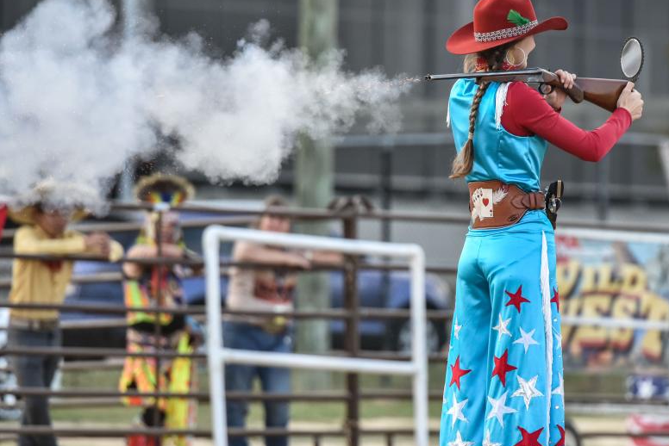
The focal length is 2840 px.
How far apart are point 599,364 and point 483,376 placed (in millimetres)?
8954

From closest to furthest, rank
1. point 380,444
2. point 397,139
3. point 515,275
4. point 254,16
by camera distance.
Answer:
point 515,275, point 380,444, point 397,139, point 254,16

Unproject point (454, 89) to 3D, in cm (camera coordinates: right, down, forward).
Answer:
(48, -54, 1142)

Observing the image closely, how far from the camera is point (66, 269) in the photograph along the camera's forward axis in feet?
58.8

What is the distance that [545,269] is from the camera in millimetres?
11205

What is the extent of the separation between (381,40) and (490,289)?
4799cm

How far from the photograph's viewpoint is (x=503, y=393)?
1099 cm

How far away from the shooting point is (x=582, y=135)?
1100 cm

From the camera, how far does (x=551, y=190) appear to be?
11.3m

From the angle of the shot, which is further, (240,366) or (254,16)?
(254,16)

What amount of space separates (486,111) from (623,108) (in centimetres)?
63

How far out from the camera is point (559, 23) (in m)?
11.3

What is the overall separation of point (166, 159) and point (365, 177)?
4102cm

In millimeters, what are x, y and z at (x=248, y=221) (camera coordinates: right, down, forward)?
(-588, -9, 19498)

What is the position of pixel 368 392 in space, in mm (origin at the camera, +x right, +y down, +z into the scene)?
(239, 1190, 19960)

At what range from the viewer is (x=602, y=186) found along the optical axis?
34.1 meters

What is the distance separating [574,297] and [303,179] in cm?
884

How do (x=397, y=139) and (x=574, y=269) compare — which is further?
(x=397, y=139)

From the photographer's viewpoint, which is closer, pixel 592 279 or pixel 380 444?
pixel 592 279

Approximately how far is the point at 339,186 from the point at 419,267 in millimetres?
36209

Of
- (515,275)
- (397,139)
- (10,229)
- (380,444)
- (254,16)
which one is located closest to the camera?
(515,275)

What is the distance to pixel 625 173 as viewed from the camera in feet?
204

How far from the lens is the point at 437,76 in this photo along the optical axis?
459 inches
